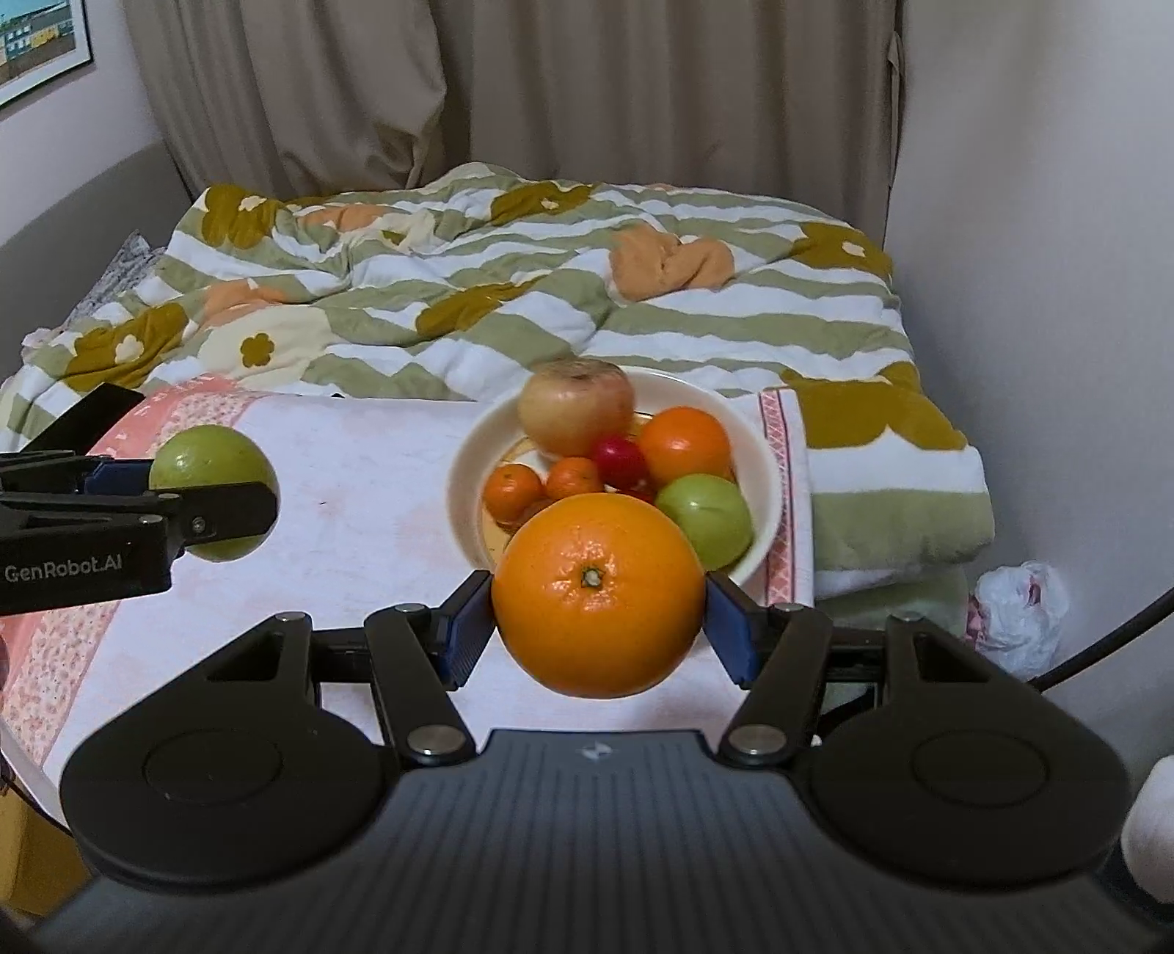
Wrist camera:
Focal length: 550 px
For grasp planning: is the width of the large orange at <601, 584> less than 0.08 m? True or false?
true

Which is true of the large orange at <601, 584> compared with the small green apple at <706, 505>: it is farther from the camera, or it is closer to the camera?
closer

